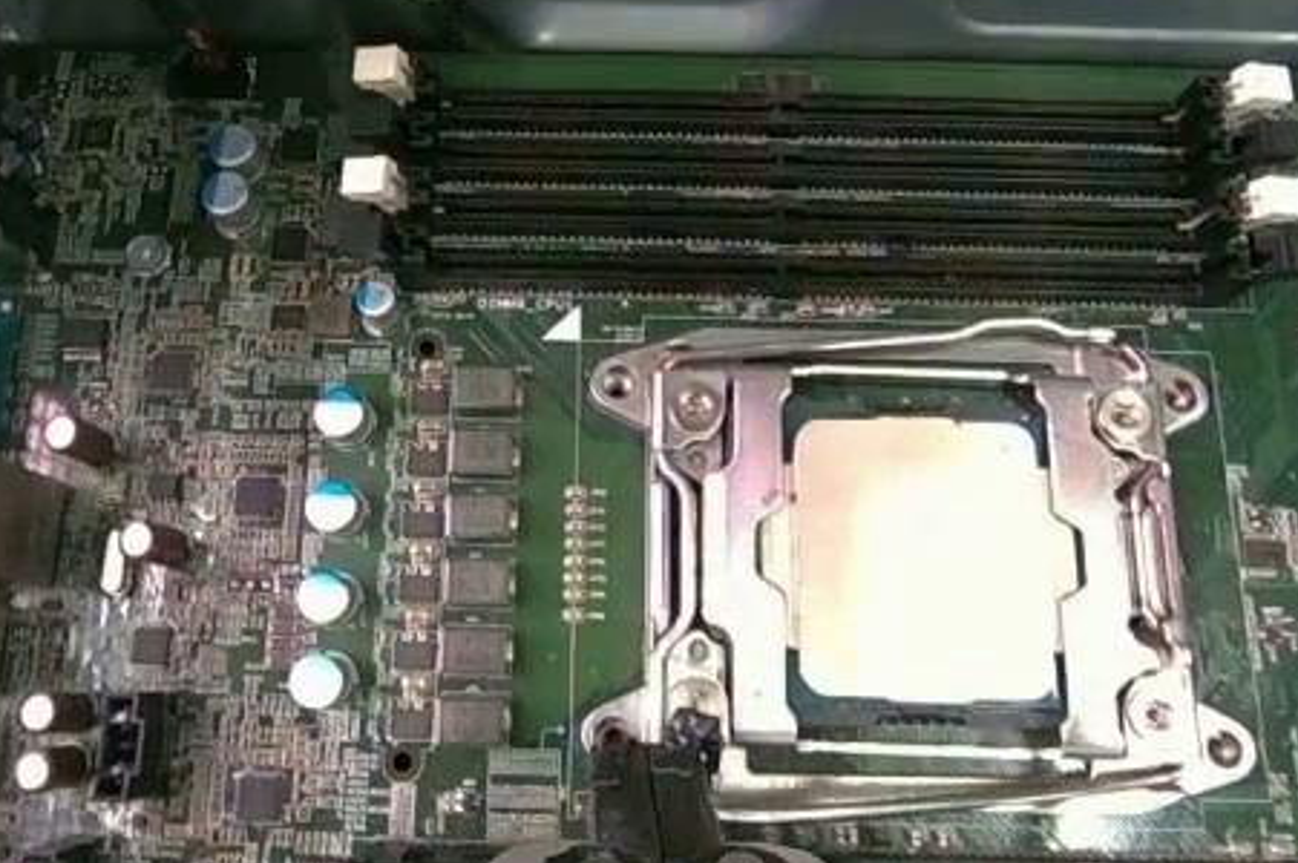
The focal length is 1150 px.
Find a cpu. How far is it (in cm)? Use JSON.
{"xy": [928, 556], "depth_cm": 17.8}
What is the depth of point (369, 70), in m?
0.191
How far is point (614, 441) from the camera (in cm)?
19.1
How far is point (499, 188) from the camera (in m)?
0.203
